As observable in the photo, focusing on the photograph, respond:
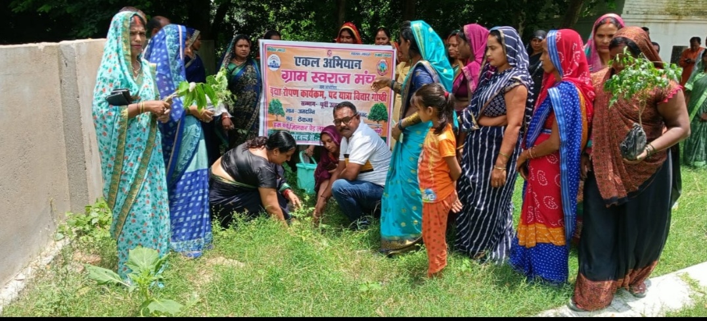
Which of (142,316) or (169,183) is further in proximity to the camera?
(169,183)

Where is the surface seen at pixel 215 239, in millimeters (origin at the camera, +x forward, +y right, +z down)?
(4375, -1058, 604)

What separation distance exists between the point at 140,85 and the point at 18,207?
3.57ft

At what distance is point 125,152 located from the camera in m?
3.48

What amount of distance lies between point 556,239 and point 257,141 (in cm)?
242

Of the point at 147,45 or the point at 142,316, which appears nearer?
the point at 142,316

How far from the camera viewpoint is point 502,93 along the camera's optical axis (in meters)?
3.74

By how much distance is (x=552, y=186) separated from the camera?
11.4 ft

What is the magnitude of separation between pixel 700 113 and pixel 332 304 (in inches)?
242

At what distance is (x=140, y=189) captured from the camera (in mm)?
3529

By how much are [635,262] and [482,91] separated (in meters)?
1.44

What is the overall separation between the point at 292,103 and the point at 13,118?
8.47 feet

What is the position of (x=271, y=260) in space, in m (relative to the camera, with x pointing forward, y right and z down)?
(3.97, -0.57, 0.70)

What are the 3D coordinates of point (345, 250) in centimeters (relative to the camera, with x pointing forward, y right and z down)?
(430, -6, 68)

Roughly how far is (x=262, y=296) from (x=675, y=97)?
258cm

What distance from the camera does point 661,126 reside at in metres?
3.19

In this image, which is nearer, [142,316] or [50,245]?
[142,316]

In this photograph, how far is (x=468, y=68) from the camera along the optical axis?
509 cm

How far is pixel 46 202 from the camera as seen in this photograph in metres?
4.02

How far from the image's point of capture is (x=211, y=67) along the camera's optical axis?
360 inches

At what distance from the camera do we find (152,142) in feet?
11.8
